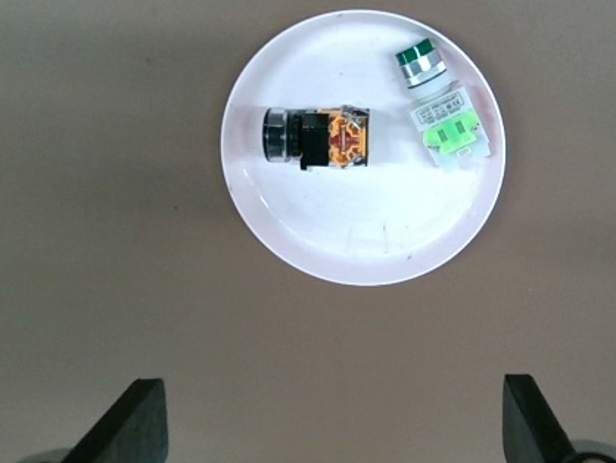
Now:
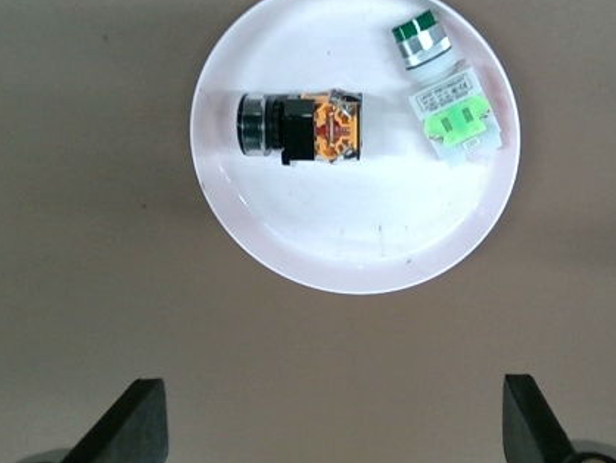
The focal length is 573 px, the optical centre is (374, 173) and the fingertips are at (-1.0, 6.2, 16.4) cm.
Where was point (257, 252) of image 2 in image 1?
[275, 248]
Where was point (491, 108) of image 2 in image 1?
[480, 122]
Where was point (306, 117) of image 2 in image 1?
[322, 128]
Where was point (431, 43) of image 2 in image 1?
[429, 66]
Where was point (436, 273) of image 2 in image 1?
[433, 267]
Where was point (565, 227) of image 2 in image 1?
[546, 228]
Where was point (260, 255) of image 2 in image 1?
[278, 250]
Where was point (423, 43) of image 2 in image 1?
[422, 66]
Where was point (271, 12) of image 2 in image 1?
[293, 39]
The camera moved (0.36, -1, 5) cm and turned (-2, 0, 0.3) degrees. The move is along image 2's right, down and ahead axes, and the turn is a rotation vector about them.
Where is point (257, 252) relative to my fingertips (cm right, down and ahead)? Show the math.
Match in image 1: (275, 248)
Lens distortion: small
Corrected for the turn = (275, 248) rotated by (2, 0, -0.3) degrees = (276, 228)
Disparity in y = 228 - 252 = -24 px
Pixels from centre = 228 - 173 = 55 px
Depth = (focal length * move down - pixels from centre * move ahead) / disparity = (573 * (-1) - 55 * 5) / (-24) = (-573 - 275) / (-24) = -848 / (-24) = 35.3 cm
Right of the camera = (x - centre x) * depth / focal length = (257 - 374) * 35.3 / 573 = -7.2 cm
Down from the camera = (y - centre y) * depth / focal length = (252 - 173) * 35.3 / 573 = 4.9 cm
From the fingertips = (right, down, depth) - fingertips = (-7.2, 4.9, 35.3) - (-1.0, 6.2, 16.4) = (-6.2, -1.3, 18.9) cm
Would the fingertips close on that exact spot? no
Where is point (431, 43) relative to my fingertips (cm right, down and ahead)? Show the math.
Match in image 1: (429, 66)
Lens distortion: small
Corrected for the turn = (429, 66) rotated by (2, 0, -0.3) degrees = (429, 45)
Disparity in x = 429 - 431 = -2 px, too small to triangulate
Estimated depth: about 29.0 cm
Right of the camera = (x - centre x) * depth / focal length = (431 - 374) * 29.0 / 573 = 2.9 cm
Down from the camera = (y - centre y) * depth / focal length = (43 - 173) * 29.0 / 573 = -6.6 cm
From the fingertips = (right, down, depth) - fingertips = (2.9, -6.6, 29.0) - (-1.0, 6.2, 16.4) = (3.9, -12.8, 12.6) cm
Would the fingertips close on that exact spot? no
